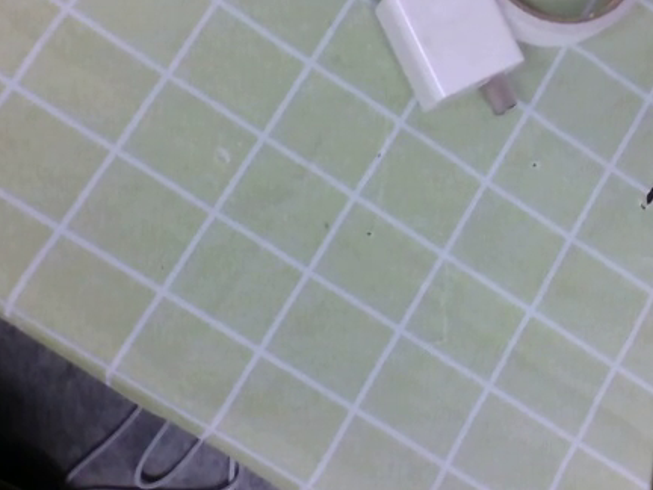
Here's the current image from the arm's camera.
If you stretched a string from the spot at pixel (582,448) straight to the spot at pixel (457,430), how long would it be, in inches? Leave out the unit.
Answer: 2.4
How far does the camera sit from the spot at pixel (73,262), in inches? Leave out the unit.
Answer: 15.2
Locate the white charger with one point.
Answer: (451,31)
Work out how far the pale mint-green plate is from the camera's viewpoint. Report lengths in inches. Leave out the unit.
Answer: Pale mint-green plate not visible
